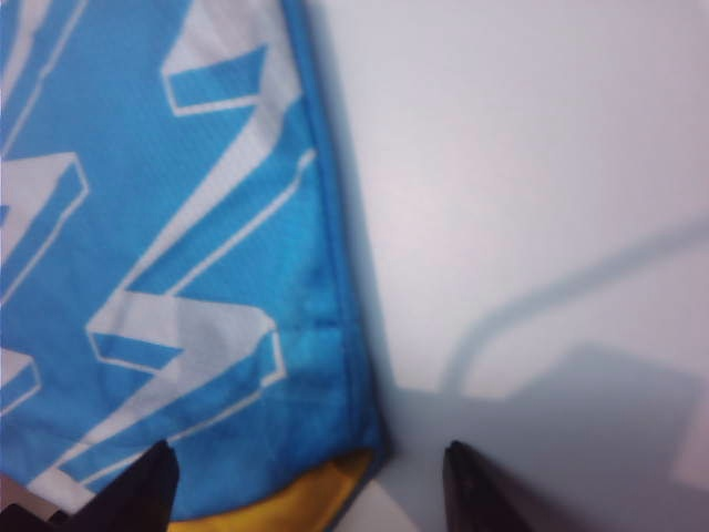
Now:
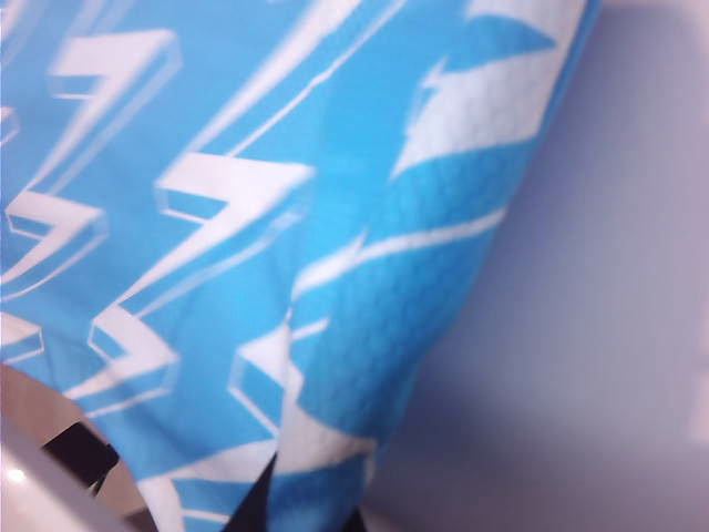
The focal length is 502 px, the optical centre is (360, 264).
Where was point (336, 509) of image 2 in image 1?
on the gripper
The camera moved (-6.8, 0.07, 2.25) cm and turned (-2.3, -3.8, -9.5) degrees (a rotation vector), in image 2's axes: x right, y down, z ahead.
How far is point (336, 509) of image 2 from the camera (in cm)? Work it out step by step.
In image 1: it moves with the camera, so can't triangulate
Depth ≈ 7.8 cm
